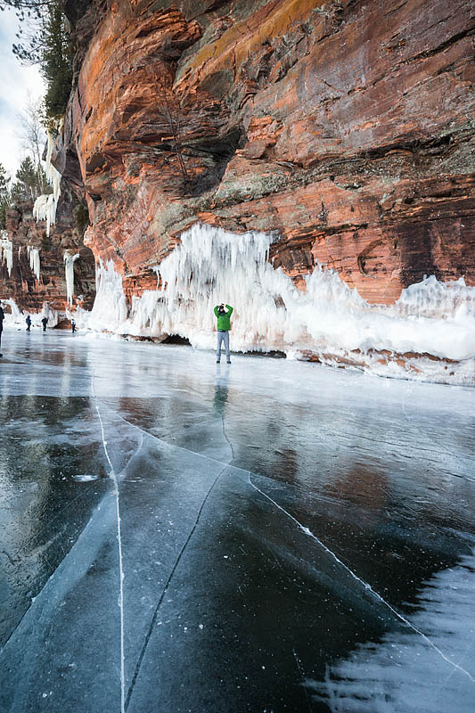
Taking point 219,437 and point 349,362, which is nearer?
point 219,437

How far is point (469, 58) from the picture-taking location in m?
6.19

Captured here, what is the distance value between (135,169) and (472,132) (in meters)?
11.2

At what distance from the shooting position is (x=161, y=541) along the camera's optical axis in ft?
4.56

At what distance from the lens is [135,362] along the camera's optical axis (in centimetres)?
810

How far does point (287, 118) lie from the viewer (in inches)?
351

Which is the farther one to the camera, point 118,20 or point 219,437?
point 118,20

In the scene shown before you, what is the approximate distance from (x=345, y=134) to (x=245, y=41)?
4671mm

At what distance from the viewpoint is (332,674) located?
2.86ft

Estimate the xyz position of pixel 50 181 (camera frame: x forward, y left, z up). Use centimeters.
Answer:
(2584, 1407, 1316)

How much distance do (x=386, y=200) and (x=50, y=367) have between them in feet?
25.2

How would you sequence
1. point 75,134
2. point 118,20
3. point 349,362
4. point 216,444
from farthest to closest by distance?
point 75,134 > point 118,20 > point 349,362 > point 216,444

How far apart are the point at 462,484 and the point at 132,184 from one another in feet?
49.5

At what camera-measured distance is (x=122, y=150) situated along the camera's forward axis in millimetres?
13188

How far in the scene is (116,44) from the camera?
472 inches

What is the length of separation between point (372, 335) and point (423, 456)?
18.5 feet

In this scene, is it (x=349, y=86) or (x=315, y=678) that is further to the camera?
(x=349, y=86)

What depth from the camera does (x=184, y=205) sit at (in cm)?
1204

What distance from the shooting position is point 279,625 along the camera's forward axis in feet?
3.30

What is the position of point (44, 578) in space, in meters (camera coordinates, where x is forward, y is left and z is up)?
(1.15, 0.64, -0.74)

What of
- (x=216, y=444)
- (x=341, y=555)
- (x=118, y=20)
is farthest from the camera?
(x=118, y=20)

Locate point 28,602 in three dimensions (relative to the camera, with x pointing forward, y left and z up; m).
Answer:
(1.05, 0.64, -0.75)

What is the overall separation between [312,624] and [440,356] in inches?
271
